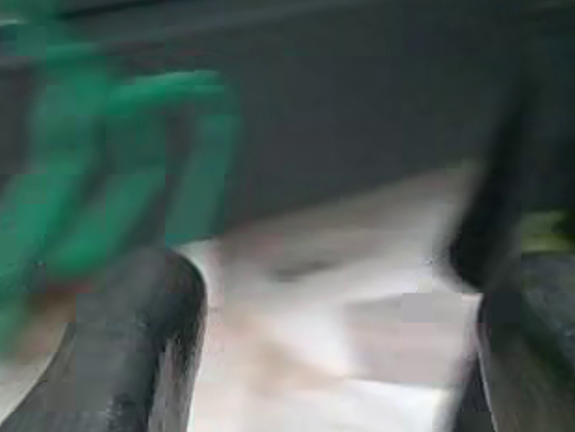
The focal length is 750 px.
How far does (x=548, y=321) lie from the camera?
78mm

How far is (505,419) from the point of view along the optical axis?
0.282ft

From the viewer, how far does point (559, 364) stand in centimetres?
7.3

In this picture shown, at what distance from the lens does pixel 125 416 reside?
66 mm
